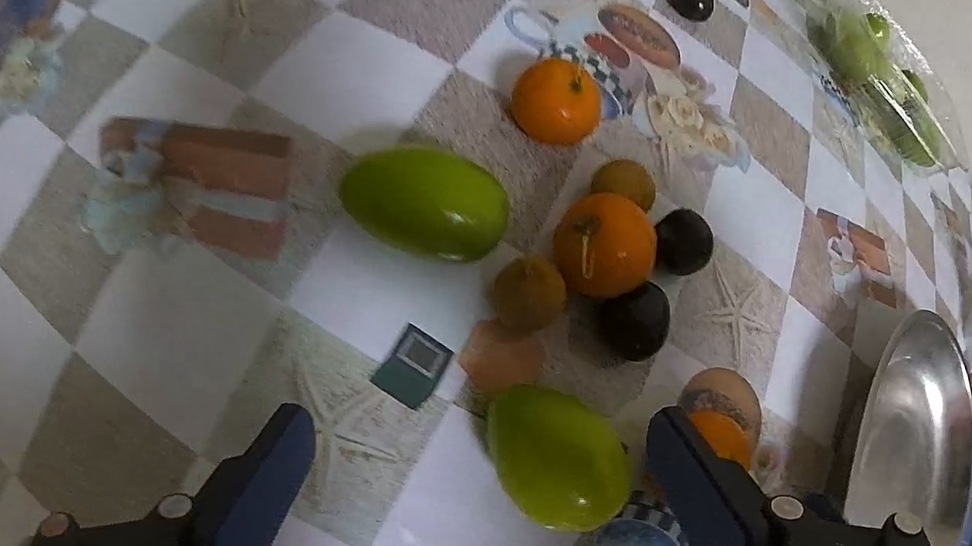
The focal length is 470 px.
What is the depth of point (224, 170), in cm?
15.9
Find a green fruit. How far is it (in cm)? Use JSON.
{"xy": [424, 202], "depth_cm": 14.2}
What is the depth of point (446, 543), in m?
0.14
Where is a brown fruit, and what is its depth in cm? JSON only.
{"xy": [528, 292], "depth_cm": 15.3}
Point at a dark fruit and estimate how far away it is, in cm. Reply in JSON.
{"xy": [634, 324], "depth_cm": 16.0}
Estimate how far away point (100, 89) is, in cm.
15.3
